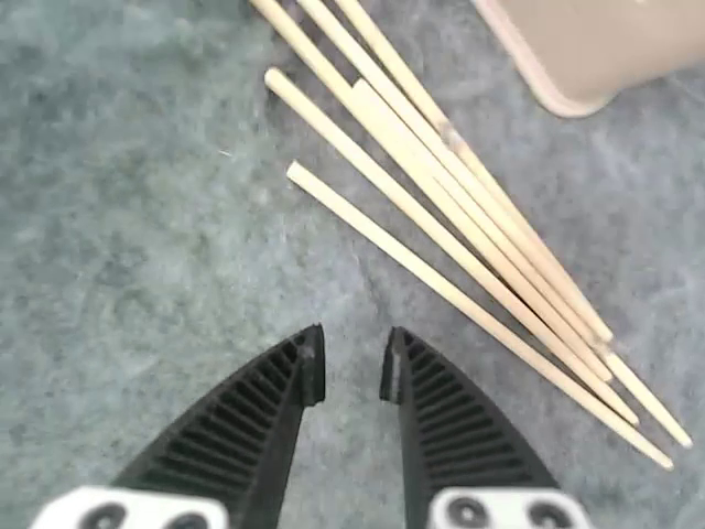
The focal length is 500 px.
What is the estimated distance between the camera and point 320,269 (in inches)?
6.83

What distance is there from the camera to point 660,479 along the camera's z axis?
8.14 inches

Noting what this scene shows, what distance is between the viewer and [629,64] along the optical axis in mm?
153

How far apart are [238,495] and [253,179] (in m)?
0.11

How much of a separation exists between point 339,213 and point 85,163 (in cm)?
8.2

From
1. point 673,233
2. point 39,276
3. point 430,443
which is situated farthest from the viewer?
point 673,233

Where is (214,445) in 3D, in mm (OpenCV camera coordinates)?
(-24, 33, 90)

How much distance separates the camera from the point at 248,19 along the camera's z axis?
0.540 feet

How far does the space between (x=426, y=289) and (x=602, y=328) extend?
0.238 ft

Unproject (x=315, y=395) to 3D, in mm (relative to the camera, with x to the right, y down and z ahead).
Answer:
(-8, 33, 123)

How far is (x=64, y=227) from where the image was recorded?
15.7 centimetres

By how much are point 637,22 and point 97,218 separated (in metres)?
0.17

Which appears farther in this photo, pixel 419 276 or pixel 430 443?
pixel 419 276

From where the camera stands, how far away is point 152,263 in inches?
6.38

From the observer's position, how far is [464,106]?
0.18m

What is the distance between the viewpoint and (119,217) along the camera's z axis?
0.16 meters

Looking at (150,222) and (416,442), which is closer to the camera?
(416,442)

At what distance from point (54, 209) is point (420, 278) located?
122 mm

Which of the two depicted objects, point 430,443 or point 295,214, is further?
point 295,214

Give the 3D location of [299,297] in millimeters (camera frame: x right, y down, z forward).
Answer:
(-17, 12, 173)

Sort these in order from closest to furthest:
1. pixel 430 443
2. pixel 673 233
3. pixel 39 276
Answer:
pixel 430 443, pixel 39 276, pixel 673 233

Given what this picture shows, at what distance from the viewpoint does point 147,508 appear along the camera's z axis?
0.235ft

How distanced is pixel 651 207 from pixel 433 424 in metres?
0.15
